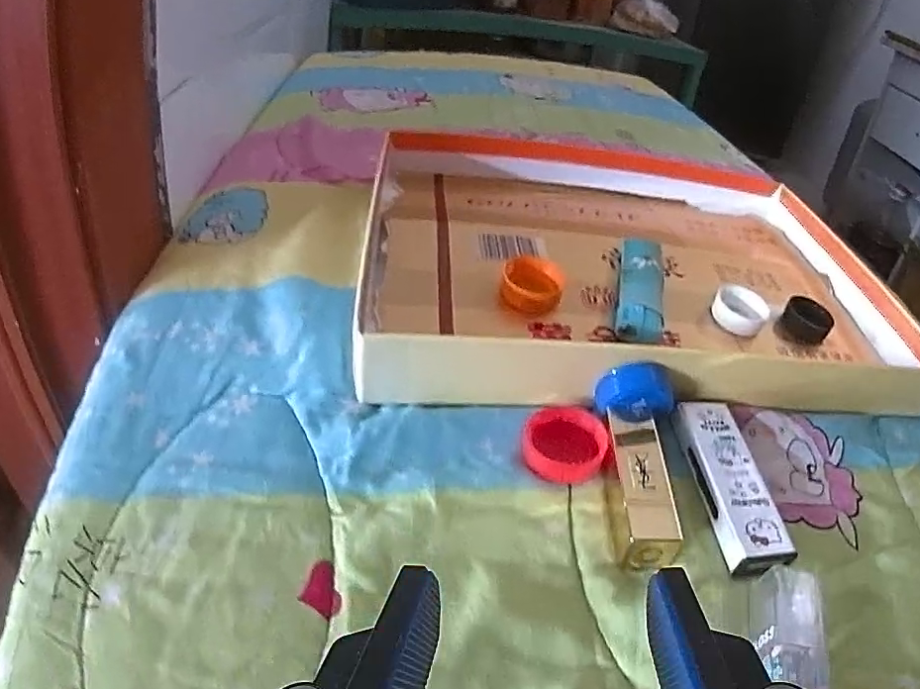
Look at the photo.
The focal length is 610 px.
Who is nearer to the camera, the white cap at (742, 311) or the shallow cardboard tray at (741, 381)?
shallow cardboard tray
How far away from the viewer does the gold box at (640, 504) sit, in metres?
0.200
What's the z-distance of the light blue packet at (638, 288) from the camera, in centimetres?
29.6
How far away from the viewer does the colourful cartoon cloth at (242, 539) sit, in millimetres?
176
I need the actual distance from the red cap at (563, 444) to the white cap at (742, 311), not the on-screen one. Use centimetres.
15.6
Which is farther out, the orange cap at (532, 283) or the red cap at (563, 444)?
orange cap
